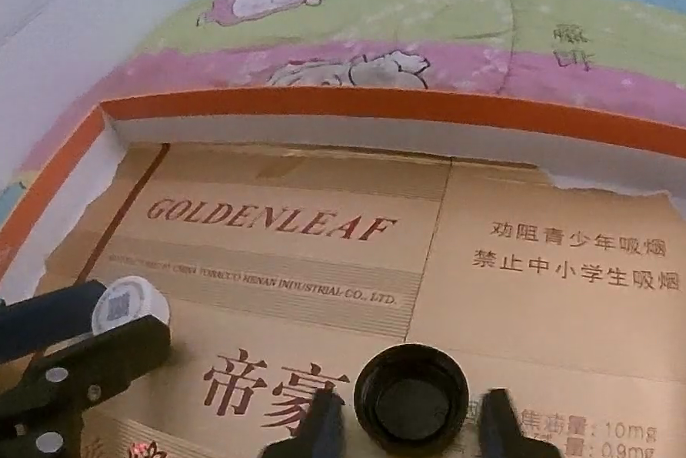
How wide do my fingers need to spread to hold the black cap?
29 mm

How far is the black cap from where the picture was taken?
124 mm

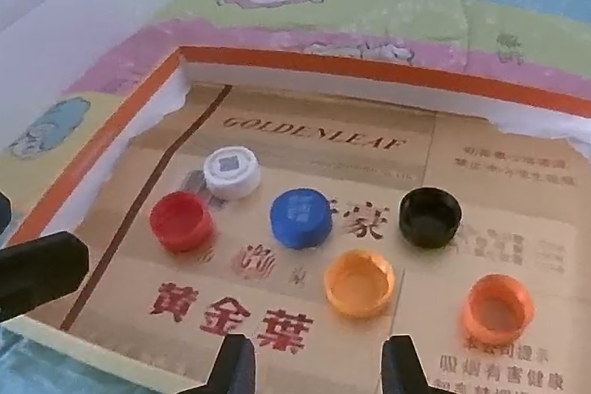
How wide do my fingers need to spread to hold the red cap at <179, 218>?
29 mm

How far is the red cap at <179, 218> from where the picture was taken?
244 mm

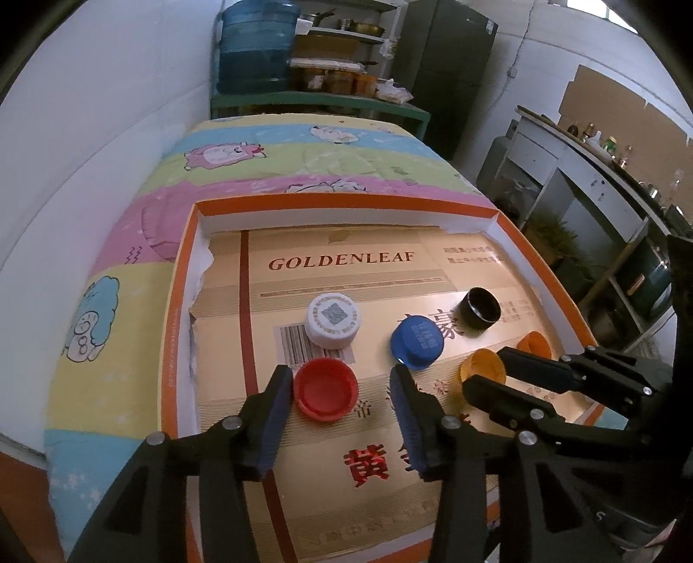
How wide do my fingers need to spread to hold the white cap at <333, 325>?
28 mm

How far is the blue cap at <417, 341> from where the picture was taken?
140 mm

